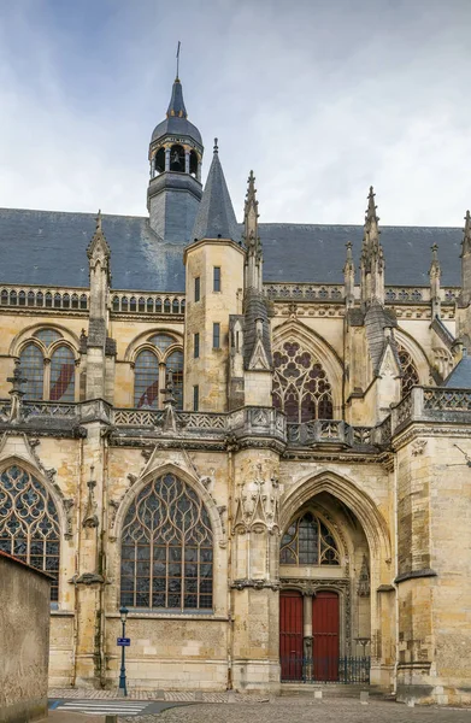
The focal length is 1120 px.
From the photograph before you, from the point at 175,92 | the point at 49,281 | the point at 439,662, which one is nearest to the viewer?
the point at 439,662

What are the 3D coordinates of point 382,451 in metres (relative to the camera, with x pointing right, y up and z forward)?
(3.93, -2.40, 29.86)

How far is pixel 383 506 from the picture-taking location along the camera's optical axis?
1178 inches

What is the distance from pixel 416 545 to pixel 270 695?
5.11 meters

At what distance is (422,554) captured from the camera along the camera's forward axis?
27266 mm

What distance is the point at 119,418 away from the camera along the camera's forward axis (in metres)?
29.7

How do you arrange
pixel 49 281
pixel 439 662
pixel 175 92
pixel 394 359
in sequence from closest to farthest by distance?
pixel 439 662 < pixel 394 359 < pixel 49 281 < pixel 175 92

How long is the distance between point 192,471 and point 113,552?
114 inches

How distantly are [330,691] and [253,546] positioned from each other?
13.8 feet

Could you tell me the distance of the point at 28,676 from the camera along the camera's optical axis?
15727 millimetres

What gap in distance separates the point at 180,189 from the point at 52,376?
10778mm

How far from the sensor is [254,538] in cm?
2827

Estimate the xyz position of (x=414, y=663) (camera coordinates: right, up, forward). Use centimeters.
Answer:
(427, -718, 2656)

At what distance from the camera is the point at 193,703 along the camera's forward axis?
24.0m

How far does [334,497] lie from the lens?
101 feet

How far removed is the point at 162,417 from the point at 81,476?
2680 mm

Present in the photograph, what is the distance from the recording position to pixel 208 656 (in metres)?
28.2

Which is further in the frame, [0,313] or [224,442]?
[0,313]

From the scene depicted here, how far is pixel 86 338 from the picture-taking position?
33406 mm

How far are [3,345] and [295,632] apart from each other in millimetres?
13434

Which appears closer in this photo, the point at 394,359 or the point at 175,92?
the point at 394,359

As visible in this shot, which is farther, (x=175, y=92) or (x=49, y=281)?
(x=175, y=92)

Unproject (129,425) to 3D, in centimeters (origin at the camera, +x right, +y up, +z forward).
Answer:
(-280, -170, 2952)
